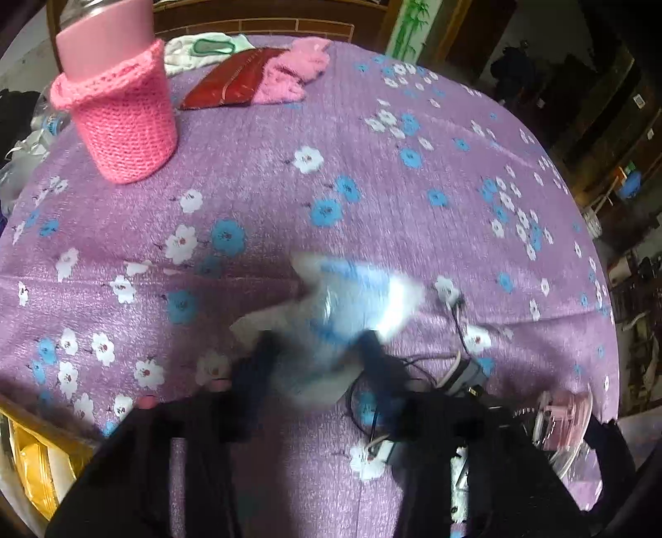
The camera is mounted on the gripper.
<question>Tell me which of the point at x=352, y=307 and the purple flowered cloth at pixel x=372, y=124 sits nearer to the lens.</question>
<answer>the point at x=352, y=307</answer>
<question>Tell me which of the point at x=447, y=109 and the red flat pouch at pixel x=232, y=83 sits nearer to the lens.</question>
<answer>the red flat pouch at pixel x=232, y=83</answer>
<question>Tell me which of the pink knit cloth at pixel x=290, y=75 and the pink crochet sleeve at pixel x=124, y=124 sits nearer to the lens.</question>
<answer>the pink crochet sleeve</answer>
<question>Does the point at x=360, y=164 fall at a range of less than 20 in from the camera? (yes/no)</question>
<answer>yes</answer>
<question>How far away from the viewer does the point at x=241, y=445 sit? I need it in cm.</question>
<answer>10.6 cm</answer>
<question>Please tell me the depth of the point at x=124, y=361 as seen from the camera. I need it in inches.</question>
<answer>4.3 in</answer>
